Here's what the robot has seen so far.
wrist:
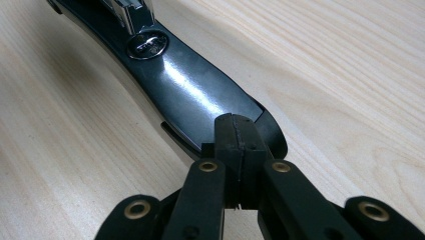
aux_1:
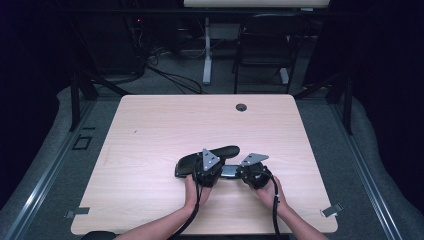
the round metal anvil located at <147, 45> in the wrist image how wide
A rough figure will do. 1 inch.
